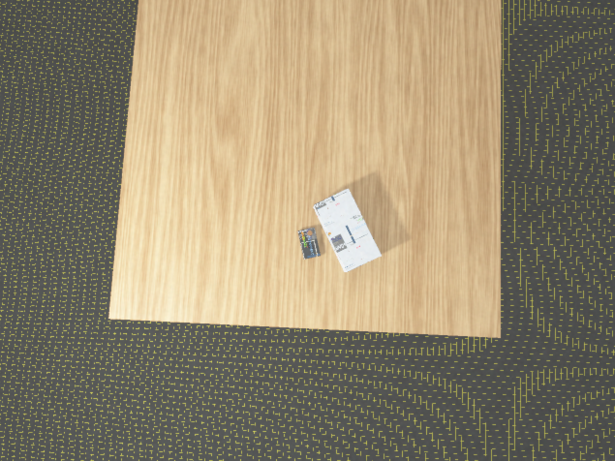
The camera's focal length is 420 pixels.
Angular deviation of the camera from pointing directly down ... 6 deg
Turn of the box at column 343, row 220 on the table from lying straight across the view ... 65 deg
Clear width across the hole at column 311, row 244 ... 1.9 cm
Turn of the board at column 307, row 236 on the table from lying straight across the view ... 78 deg
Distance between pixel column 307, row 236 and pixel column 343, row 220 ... 9.3 cm
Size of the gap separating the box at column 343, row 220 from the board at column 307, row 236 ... 1.8 cm
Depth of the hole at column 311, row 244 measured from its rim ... 0.6 cm
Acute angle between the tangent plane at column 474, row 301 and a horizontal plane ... 0 deg
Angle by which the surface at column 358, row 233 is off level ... 0 deg
